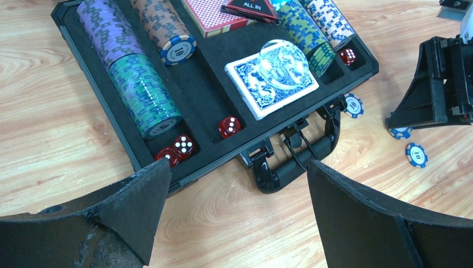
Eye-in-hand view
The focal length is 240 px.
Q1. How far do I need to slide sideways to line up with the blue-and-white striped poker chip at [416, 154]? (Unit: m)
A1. Best guess: 0.268 meters to the right.

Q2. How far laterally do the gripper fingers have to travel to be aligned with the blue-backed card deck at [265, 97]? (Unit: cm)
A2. Something like 2.6 centimeters to the right.

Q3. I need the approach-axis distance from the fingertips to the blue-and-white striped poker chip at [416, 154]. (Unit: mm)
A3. 127 millimeters or so.

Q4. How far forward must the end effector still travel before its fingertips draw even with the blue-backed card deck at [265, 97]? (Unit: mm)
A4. Estimated 106 millimeters.

